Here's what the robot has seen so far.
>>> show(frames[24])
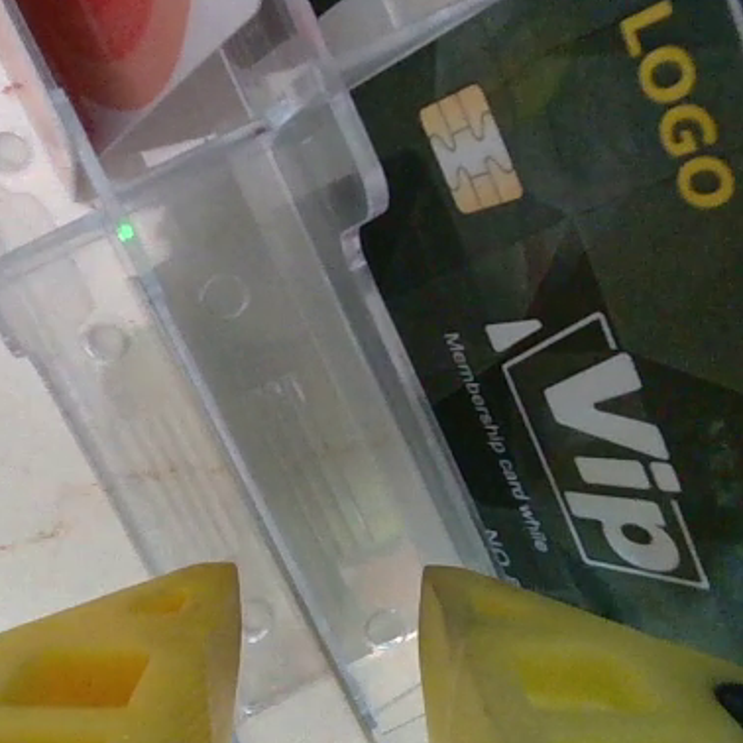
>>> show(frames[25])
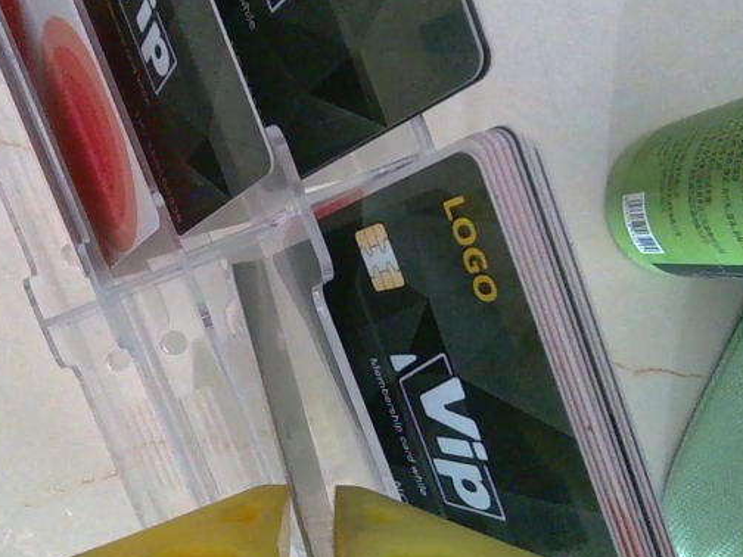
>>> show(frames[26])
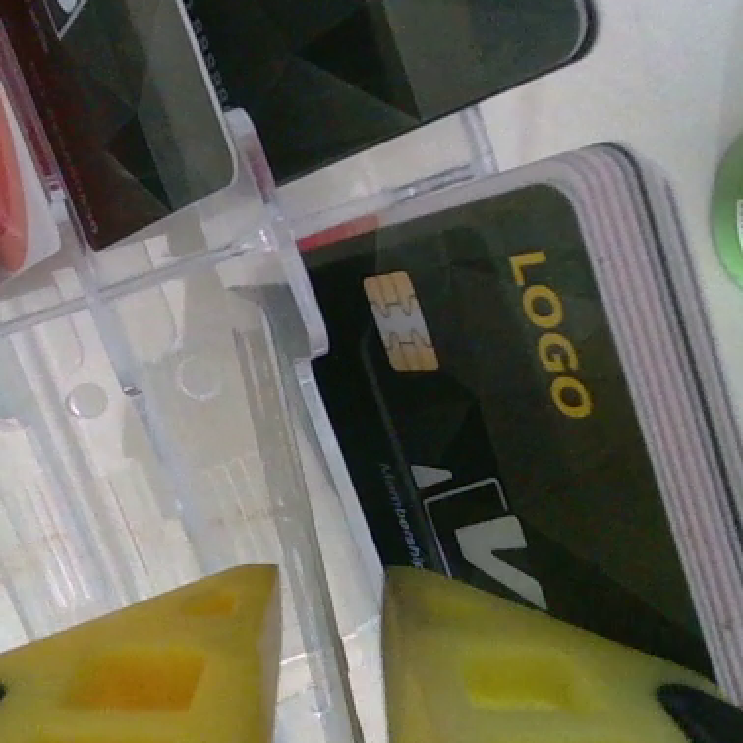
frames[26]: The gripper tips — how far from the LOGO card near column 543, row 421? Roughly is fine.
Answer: About 0.04 metres straight-line.
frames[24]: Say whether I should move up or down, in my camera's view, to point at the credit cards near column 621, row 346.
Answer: Move up in the image.
